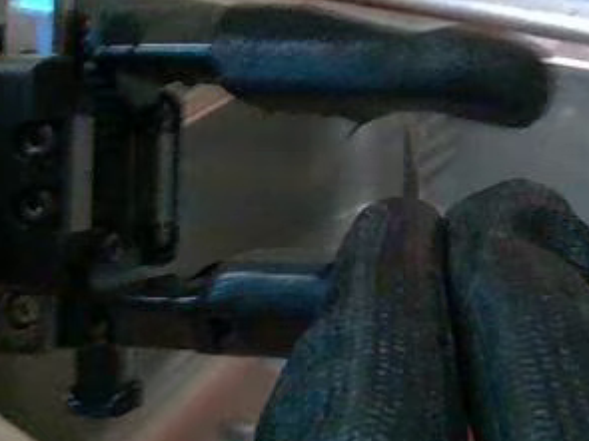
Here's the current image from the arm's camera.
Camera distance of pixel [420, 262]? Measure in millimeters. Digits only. 84
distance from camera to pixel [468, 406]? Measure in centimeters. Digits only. 6.9
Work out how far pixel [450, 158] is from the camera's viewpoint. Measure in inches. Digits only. 21.0
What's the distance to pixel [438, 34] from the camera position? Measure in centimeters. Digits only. 13.5
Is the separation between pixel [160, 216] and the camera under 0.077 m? No
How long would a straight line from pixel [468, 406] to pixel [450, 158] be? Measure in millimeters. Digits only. 476
